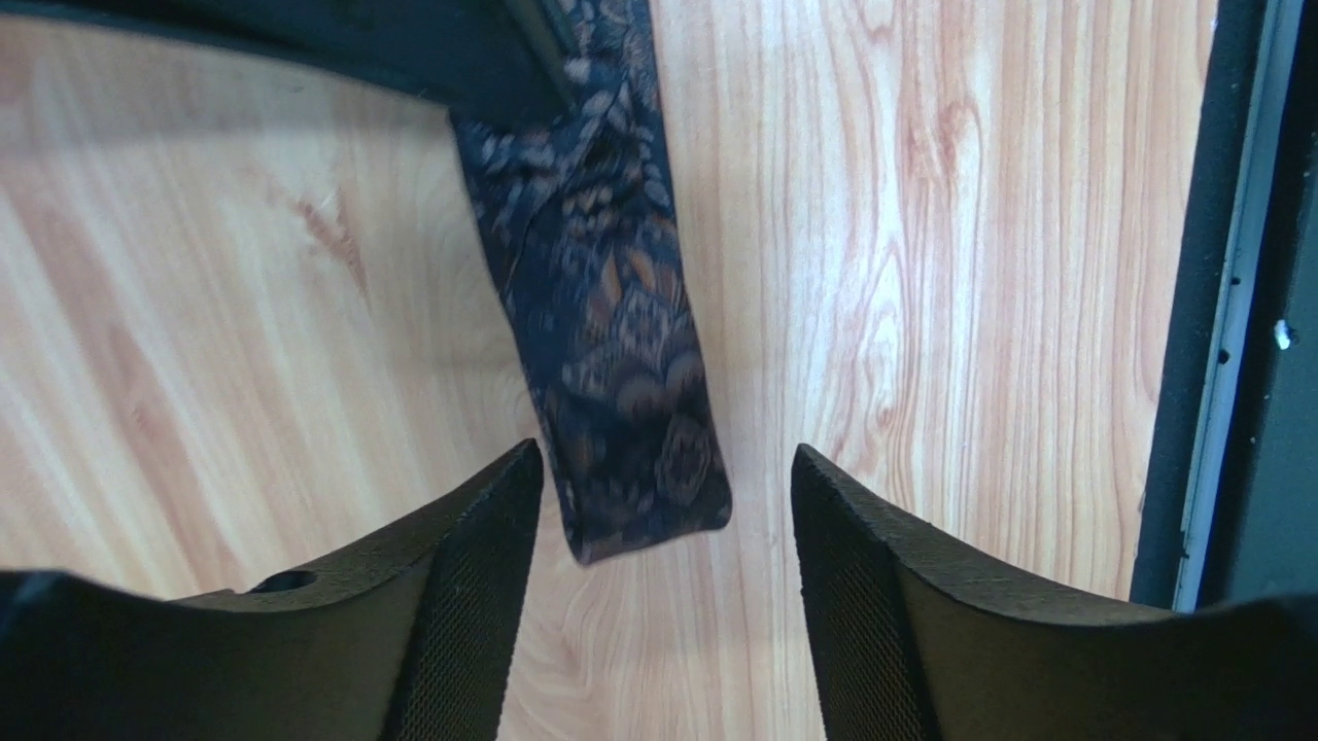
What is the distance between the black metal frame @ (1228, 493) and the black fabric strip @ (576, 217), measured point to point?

~8.0 inches.

